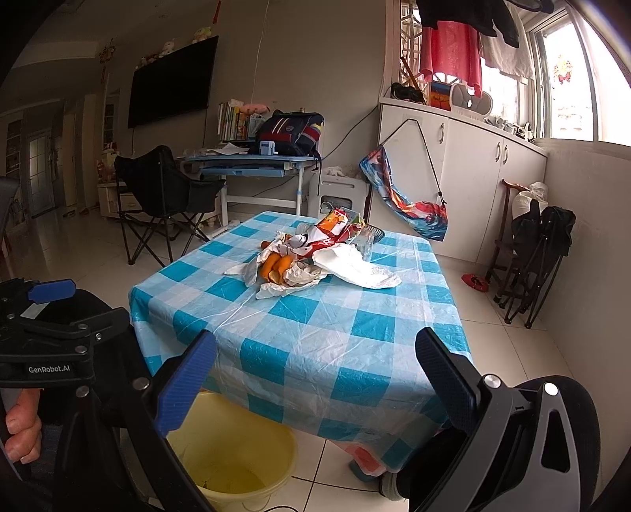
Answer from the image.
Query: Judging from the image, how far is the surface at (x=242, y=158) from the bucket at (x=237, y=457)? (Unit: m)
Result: 1.404 m
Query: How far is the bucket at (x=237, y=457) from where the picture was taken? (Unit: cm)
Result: 39.2 cm
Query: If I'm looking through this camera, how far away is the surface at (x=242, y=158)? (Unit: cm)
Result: 128.6 cm
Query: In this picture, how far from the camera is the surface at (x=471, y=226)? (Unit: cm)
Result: 129.6 cm
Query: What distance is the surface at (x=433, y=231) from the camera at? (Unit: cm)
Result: 131.8 cm
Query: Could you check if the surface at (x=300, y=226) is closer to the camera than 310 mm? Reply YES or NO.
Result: NO
